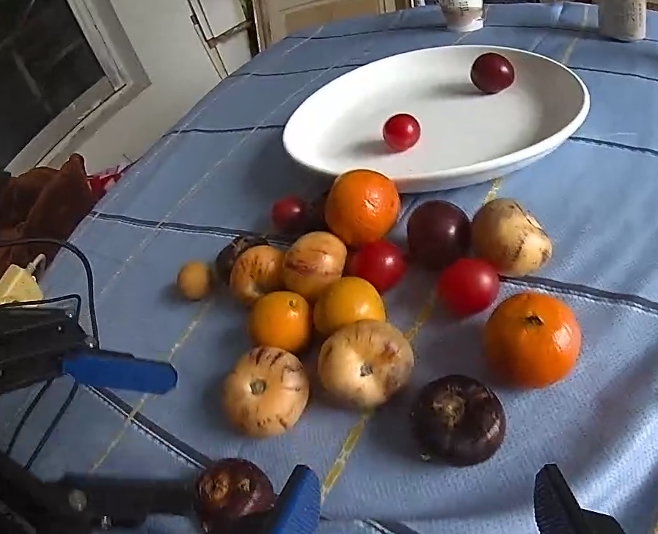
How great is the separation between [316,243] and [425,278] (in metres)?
0.068

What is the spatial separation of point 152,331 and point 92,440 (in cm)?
9.5

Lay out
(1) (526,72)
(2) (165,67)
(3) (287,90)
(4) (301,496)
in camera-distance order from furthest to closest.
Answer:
(2) (165,67), (3) (287,90), (1) (526,72), (4) (301,496)

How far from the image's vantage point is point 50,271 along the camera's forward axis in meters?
0.495

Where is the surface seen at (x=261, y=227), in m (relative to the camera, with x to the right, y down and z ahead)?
(-0.055, -0.033, 0.366)

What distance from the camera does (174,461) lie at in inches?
9.40

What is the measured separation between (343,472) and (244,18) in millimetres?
1854

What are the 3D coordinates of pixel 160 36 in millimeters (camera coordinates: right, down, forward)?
(-633, -835, 1390)

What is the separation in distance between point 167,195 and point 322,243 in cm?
30.2

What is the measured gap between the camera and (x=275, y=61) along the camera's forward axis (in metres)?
0.717

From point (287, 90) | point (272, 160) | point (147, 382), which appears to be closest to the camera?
point (147, 382)

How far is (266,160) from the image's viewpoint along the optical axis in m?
0.452

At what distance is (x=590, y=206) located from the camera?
0.859 ft

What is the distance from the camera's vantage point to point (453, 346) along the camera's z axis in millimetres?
225

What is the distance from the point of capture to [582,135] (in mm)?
319

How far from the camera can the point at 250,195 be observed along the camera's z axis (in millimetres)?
410

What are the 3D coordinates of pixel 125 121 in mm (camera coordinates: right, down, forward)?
(-697, -510, 1361)

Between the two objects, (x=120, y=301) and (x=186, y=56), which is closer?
(x=120, y=301)

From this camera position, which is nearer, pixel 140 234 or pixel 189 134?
pixel 140 234

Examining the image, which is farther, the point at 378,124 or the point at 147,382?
the point at 378,124

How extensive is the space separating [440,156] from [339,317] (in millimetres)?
174

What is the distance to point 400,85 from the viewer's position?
0.449 m

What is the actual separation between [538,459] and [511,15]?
669 mm
